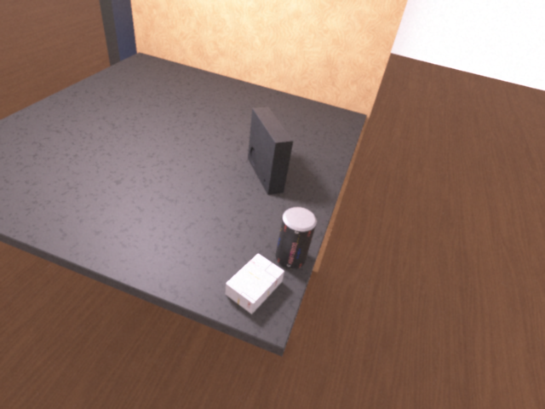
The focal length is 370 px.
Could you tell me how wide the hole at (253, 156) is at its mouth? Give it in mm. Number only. 52
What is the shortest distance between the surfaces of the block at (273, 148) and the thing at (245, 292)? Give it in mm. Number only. 228
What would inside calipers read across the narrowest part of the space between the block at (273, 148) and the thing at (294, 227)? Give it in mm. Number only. 175
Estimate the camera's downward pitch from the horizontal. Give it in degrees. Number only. 41
